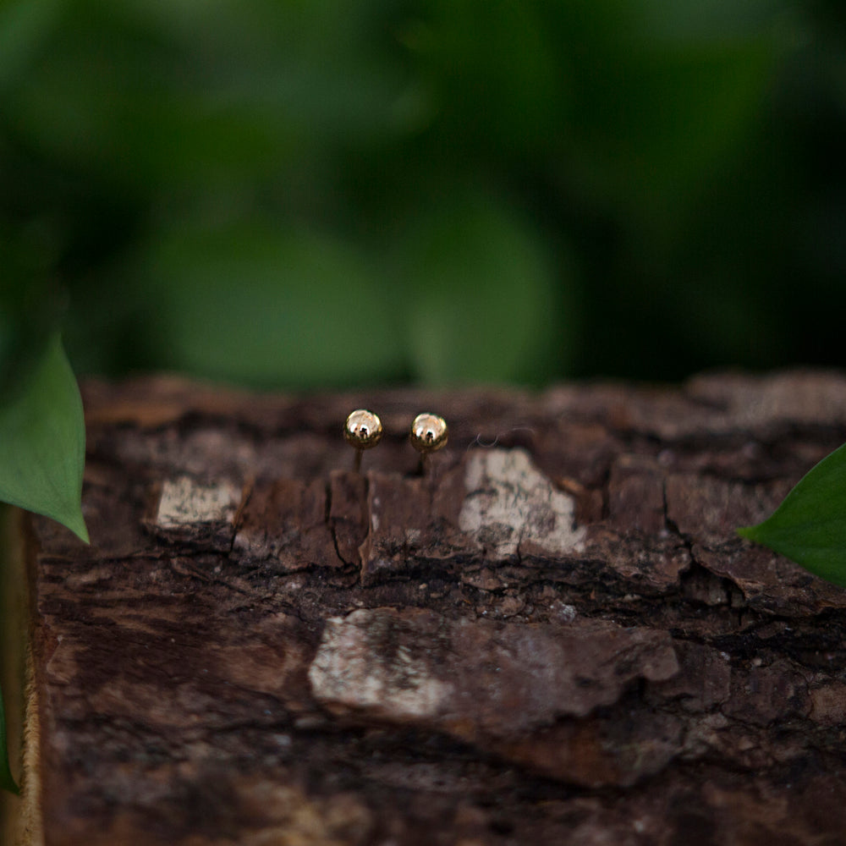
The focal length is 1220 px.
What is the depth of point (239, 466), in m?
0.138
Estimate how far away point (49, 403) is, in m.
0.125
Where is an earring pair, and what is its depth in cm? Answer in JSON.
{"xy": [372, 432], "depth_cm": 13.2}
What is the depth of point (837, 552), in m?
0.107
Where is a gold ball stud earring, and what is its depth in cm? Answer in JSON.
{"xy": [362, 432], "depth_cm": 13.1}
